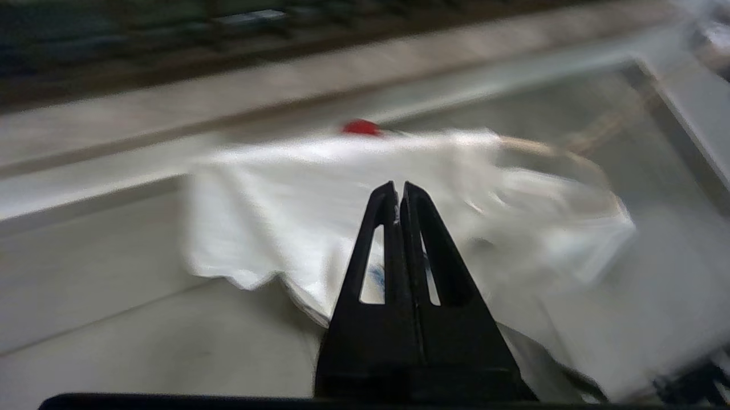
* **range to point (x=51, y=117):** 63.9cm
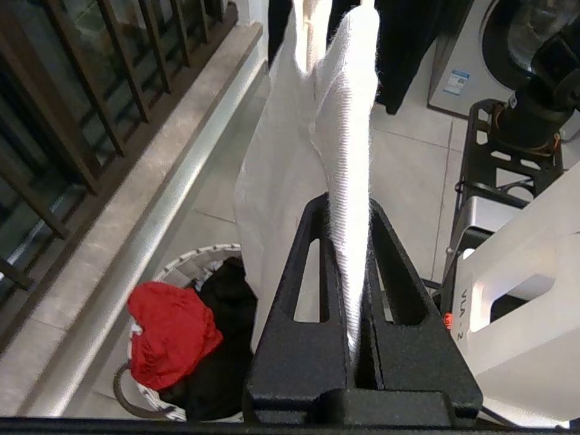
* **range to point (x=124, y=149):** 102.4cm
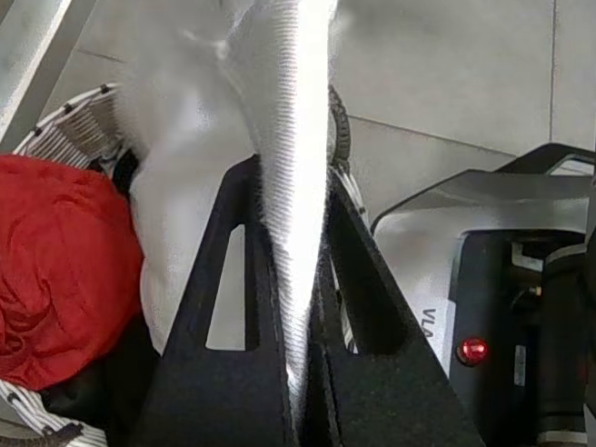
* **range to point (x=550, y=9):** 116.2cm
